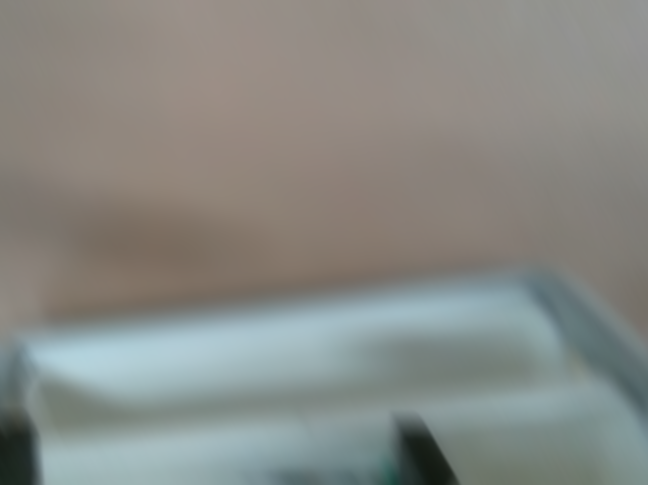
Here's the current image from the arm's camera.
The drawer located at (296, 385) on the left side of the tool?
No.
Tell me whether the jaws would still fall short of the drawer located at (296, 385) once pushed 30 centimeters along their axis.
No.
